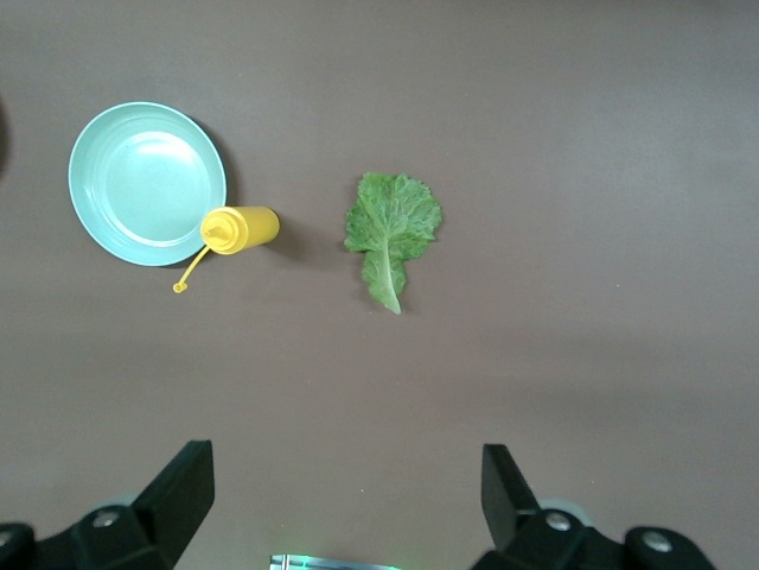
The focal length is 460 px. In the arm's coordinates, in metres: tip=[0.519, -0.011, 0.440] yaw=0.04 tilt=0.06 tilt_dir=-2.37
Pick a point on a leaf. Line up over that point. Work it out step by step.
Leaf: at (394, 219)
Spot straight below the gripper: (385, 283)
Offset right in the image ≈ 0.012 m
Offset up in the image ≈ 0.079 m
Image right, in the arm's axes = (cos(yaw), sin(yaw)) = (cos(0.04), sin(0.04)) = (0.999, 0.040)
Image up, in the arm's axes = (-sin(yaw), cos(yaw)) = (-0.040, 0.999)
Move = offset right × image right + offset up × image up = 0.012 × (0.999, 0.040) + 0.079 × (-0.040, 0.999) = (0.009, 0.079) m
Target = tip + move = (0.519, -0.011) + (0.009, 0.079) = (0.528, 0.068) m
Distance to move = √(0.009² + 0.079²) = 0.080 m
Lined up before moving (within 0.02 m)? 0.080 ≥ 0.02, so no
